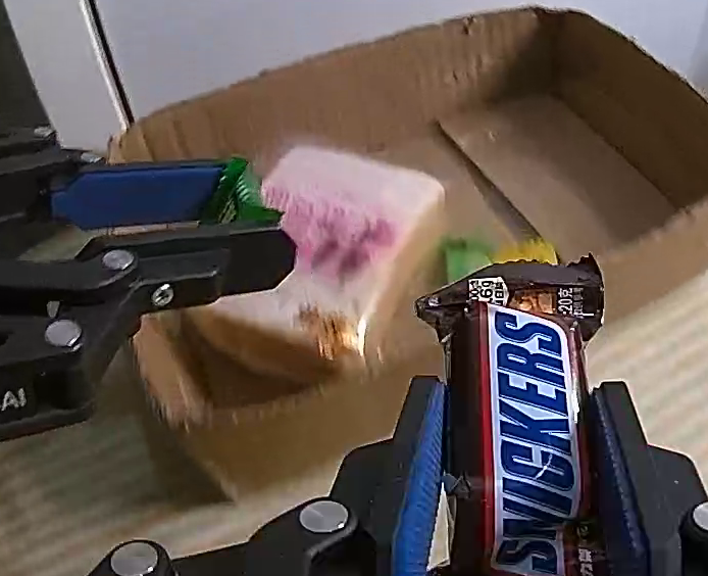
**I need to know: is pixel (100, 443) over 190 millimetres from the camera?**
Yep

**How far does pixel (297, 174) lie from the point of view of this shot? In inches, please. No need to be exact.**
About 11 inches

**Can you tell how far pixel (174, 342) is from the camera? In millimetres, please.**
About 246 millimetres

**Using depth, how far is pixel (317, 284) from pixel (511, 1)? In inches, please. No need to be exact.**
About 10 inches

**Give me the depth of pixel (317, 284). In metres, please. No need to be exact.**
About 0.24 metres

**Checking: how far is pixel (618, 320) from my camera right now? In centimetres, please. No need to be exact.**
About 25 centimetres

